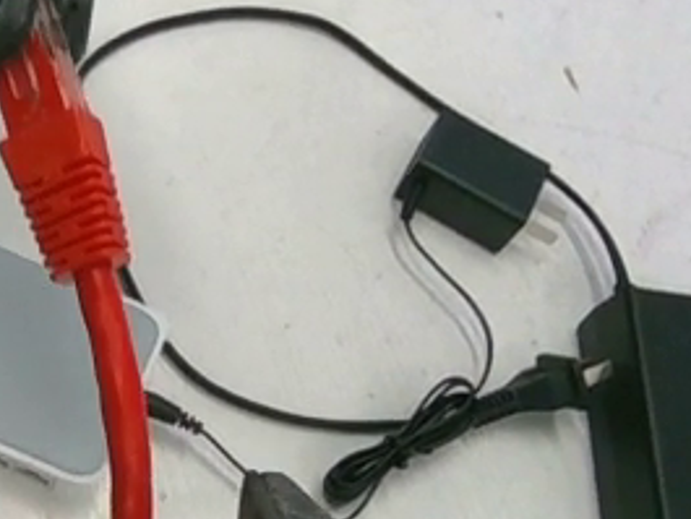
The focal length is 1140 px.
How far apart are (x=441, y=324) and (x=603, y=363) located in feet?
0.196

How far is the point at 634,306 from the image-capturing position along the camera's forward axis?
437 millimetres

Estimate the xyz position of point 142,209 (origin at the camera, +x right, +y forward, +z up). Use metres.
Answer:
(-0.078, 0.426, 0.019)

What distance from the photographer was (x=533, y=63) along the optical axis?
53.4 cm

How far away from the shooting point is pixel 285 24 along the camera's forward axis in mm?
496

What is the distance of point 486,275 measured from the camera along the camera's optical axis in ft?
1.532

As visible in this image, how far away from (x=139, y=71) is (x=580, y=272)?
7.72 inches

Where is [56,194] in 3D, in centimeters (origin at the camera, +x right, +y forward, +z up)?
(-3.9, 15.0, 0.9)

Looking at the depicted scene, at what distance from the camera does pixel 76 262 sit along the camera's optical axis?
148mm

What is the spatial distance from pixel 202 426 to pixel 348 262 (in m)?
0.098

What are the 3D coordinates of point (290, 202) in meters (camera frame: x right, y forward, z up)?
(-0.023, 0.452, 0.022)

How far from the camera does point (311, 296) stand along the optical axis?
0.434 meters

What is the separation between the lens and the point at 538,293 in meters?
0.472

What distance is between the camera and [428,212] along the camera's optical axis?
1.538 ft

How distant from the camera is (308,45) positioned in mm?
495
